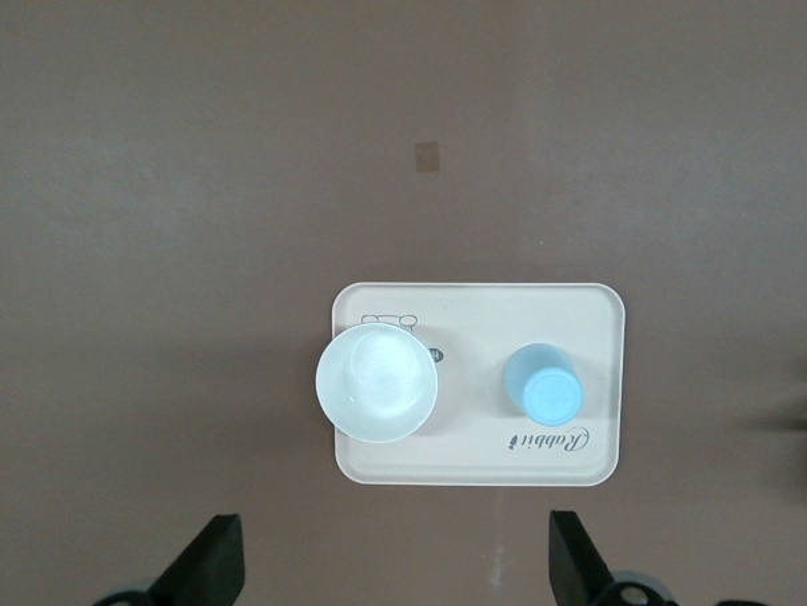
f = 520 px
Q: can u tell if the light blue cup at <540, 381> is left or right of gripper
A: right
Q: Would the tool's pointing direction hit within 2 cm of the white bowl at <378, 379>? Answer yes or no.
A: no
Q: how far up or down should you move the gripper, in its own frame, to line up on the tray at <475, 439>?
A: down: 9.7 cm
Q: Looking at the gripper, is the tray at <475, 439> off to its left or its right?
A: right
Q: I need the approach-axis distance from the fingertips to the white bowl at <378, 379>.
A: 38.0 cm
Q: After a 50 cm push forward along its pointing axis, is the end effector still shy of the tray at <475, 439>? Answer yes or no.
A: no
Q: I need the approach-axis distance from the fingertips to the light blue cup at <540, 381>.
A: 30.5 cm
